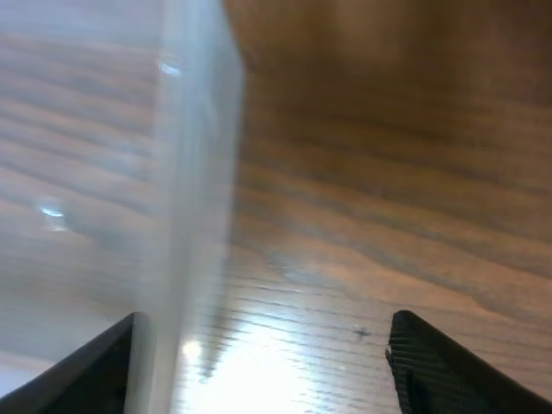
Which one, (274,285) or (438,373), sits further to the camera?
(274,285)

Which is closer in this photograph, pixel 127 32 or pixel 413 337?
pixel 413 337

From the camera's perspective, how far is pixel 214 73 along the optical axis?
0.515 ft

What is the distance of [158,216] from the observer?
163 millimetres

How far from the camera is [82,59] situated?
16.1 cm

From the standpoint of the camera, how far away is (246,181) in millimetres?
160

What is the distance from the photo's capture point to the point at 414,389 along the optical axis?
0.279 ft

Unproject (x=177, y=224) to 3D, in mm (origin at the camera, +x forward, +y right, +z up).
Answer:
(163, -43, -8)

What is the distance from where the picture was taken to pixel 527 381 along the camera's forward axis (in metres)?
0.158

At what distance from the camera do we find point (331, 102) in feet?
0.506

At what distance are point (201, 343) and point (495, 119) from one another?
15.6 cm

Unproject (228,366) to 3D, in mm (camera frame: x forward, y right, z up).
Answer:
(167, -22, -72)

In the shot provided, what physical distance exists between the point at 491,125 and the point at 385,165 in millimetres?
44

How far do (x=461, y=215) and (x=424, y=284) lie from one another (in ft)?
0.106

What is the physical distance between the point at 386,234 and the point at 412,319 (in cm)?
7.3

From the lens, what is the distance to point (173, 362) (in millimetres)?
169

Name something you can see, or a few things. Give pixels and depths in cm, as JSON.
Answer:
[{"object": "wall", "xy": [189, 173], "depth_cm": 16.1}]

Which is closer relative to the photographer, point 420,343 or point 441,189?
point 420,343
